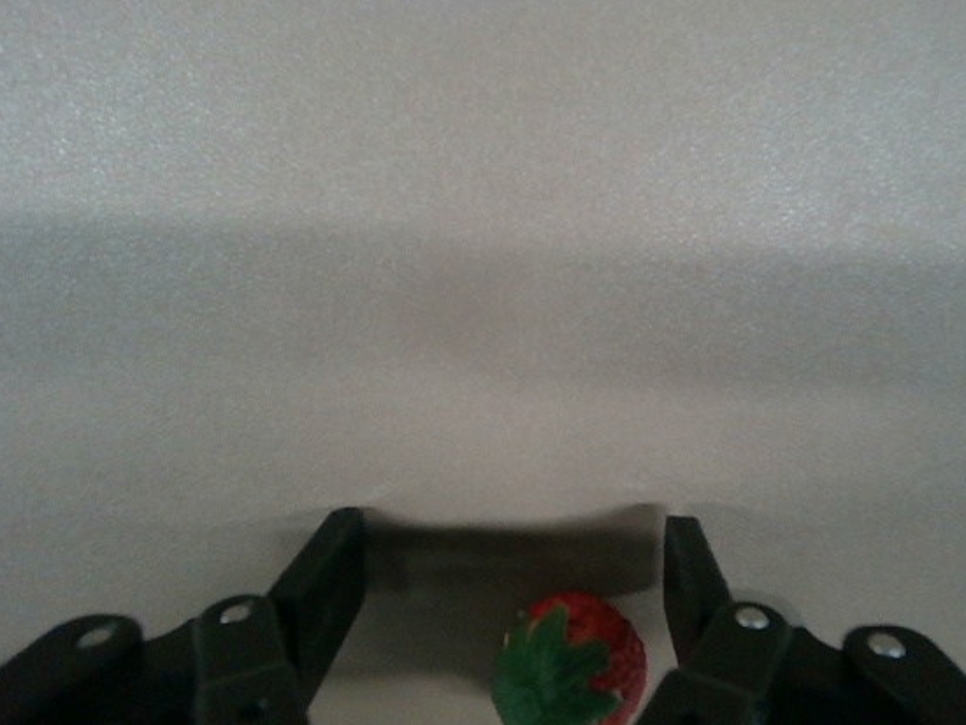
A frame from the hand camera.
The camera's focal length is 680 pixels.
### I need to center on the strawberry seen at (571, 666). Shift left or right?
That's right.

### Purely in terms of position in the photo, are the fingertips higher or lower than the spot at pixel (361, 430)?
The fingertips are lower in the photo.

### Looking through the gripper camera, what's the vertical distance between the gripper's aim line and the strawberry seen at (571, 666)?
I'd say 0.005 m down.

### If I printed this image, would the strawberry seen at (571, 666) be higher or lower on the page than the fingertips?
In the image, the strawberry seen at (571, 666) appears lower than the fingertips.

